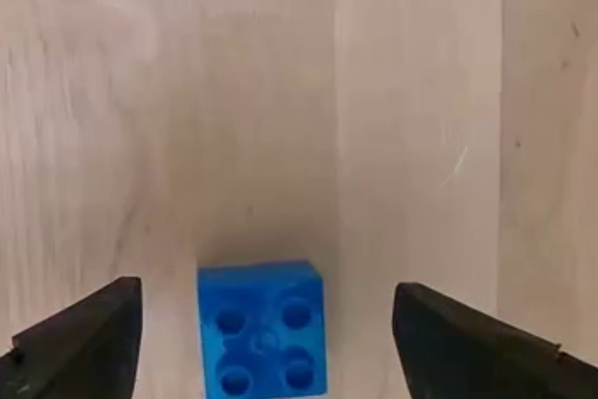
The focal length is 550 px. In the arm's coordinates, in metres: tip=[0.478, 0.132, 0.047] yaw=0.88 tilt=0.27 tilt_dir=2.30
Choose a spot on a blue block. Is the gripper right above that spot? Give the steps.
Blue block: pixel (262, 301)
Going straight down, the gripper lands at: (266, 286)
Error right in the image: about -0.001 m
Error up in the image: about -0.003 m
Image right, in the arm's axes = (cos(yaw), sin(yaw)) = (cos(0.88), sin(0.88)) = (0.637, 0.771)
Image up, in the arm's axes = (-sin(yaw), cos(yaw)) = (-0.771, 0.637)
Move = error right * image right + error up * image up = -0.001 * (0.637, 0.771) + (-0.003) * (-0.771, 0.637) = (0.002, -0.003) m
Goal = tip + move = (0.478, 0.132) + (0.002, -0.003) = (0.480, 0.129) m
Distance to move = sqrt(0.002^2 + (-0.003)^2) = 0.004 m
Lined up (within 0.02 m)? 0.004 < 0.02, so yes
